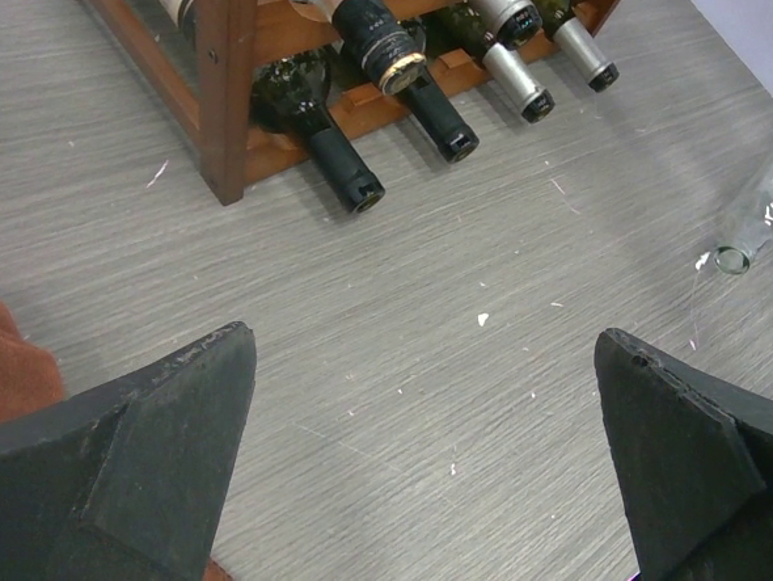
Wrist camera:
how far is the hand from the dark labelled bottle near x=528, y=99 at the finger tips
=> 36.8 cm
